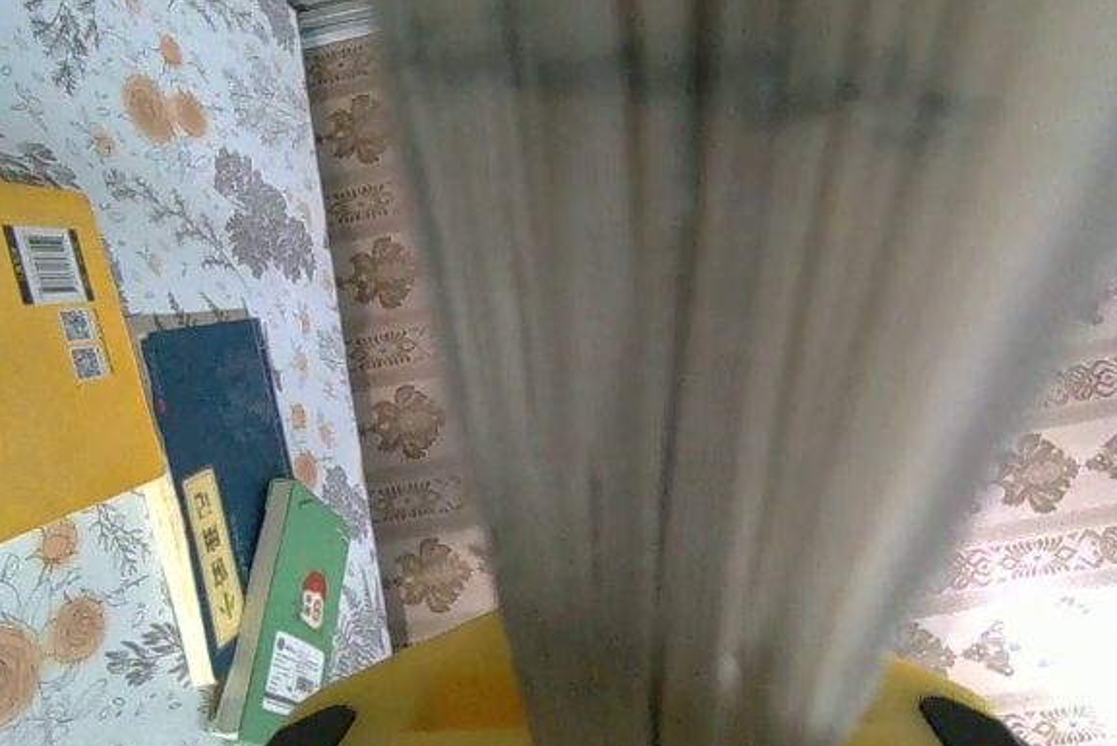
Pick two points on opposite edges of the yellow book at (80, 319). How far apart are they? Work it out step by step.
Real size ~ 14.8 cm
Edge pixels: (80, 192), (80, 510)
Size in the image = 510 - 192 = 318 px
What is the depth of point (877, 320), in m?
0.06
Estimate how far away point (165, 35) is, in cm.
46.6
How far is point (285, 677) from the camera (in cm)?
43.0
